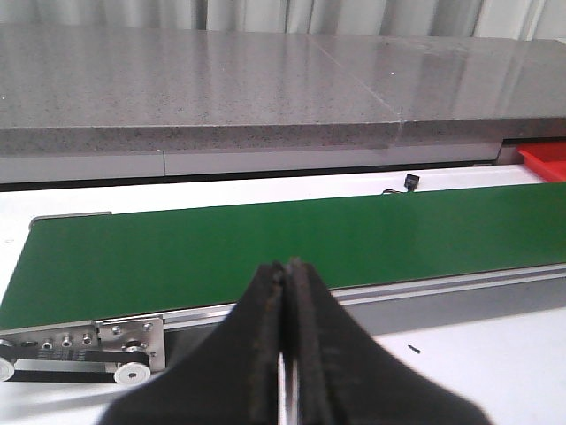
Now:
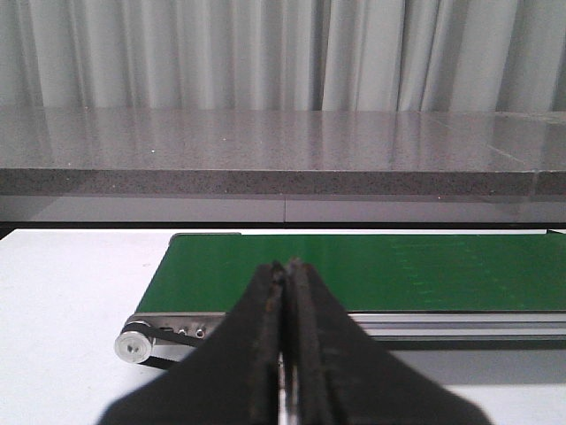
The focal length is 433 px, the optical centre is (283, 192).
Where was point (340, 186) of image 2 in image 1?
[221, 140]
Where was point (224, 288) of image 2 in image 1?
[91, 287]
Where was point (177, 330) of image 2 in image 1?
[41, 344]
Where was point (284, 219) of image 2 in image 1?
[163, 172]
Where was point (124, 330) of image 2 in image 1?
out of view
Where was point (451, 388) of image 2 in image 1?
hidden
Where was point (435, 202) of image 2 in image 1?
[313, 151]
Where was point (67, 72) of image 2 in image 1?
out of view
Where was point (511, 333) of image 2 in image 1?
[359, 303]
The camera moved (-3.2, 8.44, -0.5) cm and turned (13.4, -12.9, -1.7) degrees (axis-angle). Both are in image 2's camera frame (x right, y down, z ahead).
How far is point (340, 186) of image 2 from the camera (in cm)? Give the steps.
In image 1: (221, 140)
Lens distortion: small
With the camera's turn undone = (221, 140) rotated by (-13.4, 12.9, 1.7) degrees = (319, 242)
Shift in y = 242 − 186 = 56 px
Pixels from centre = 242 − 192 = 50 px
Depth = (focal length × move down − pixels from centre × move ahead) ÷ shift = (433 × 8.44 − 50 × (-0.5)) ÷ 56 = (3654.52 − (-25)) ÷ 56 = 3679.52 ÷ 56 = 65.7 cm
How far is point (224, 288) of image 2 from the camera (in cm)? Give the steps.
In image 1: (91, 287)
Lens distortion: small
With the camera's turn undone = (91, 287) rotated by (-13.4, 12.9, 1.7) degrees = (185, 385)
Shift in y = 385 − 288 = 97 px
Pixels from centre = 385 − 192 = 193 px
Depth = (focal length × move down − pixels from centre × move ahead) ÷ shift = (433 × 8.44 − 193 × (-0.5)) ÷ 97 = (3654.52 − (-96.5)) ÷ 97 = 3751.02 ÷ 97 = 38.7 cm
